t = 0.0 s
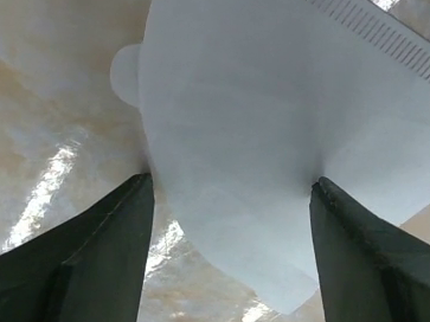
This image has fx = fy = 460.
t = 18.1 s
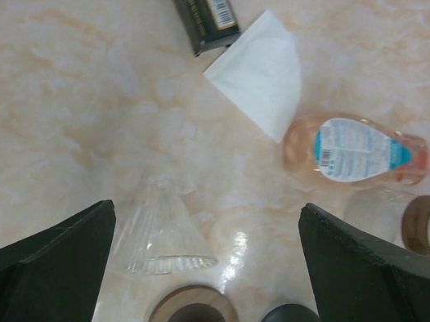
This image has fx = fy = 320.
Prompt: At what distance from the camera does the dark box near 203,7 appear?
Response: 32.1 centimetres

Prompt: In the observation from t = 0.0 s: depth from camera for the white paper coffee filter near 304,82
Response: 12.6 centimetres

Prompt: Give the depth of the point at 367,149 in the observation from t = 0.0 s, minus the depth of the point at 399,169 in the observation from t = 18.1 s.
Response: -22.7 centimetres

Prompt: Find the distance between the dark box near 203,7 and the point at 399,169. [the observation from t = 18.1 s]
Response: 28.0 centimetres

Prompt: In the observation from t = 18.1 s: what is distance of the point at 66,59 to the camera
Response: 31.9 centimetres

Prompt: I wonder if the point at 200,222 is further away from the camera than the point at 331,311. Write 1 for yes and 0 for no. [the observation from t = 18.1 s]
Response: 1

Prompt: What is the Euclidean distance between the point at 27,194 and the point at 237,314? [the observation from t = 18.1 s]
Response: 25.0 centimetres

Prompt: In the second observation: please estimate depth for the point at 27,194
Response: 29.8 centimetres

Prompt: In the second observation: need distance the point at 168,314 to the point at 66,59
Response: 27.8 centimetres

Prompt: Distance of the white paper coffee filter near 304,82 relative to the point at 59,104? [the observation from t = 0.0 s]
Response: 6.9 centimetres

